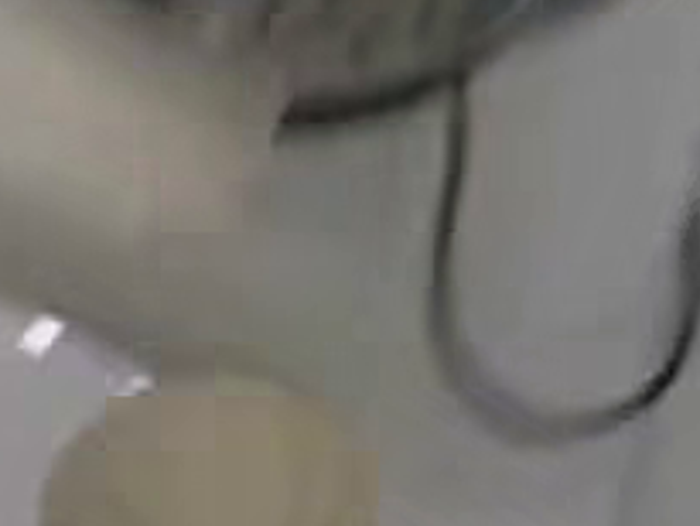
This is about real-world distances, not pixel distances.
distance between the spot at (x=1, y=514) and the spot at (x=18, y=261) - 10.3 cm.
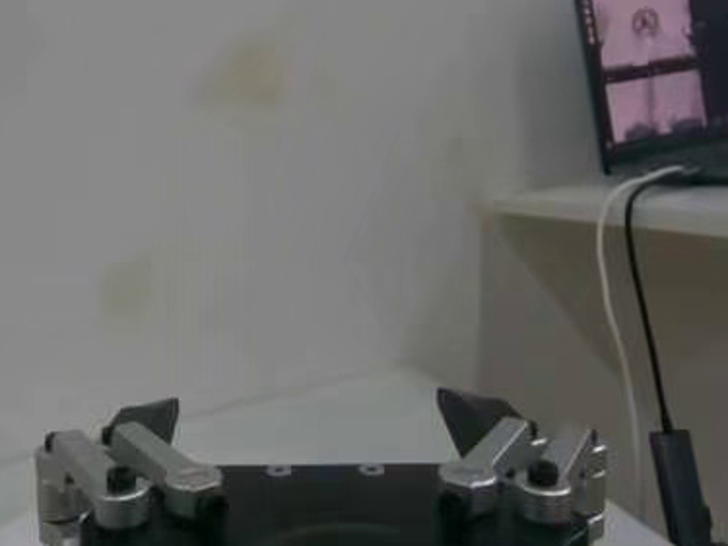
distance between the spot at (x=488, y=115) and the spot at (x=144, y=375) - 45.5 cm.
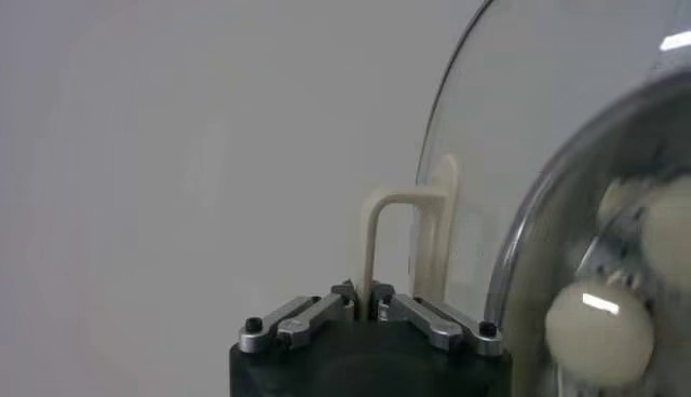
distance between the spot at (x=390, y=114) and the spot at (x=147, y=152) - 33.7 cm.
